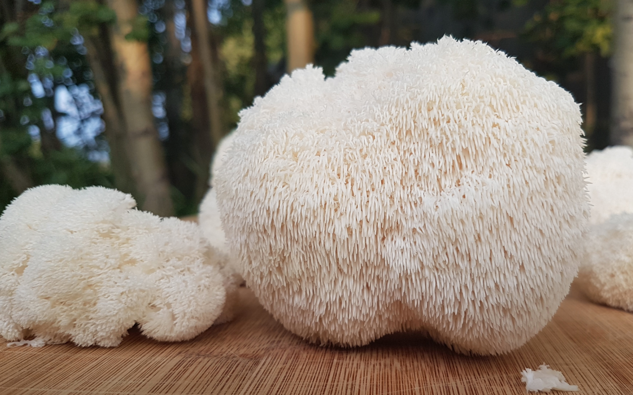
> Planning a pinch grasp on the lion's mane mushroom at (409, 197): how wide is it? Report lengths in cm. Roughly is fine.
15 cm.
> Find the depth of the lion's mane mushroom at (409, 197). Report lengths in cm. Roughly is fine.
21 cm.
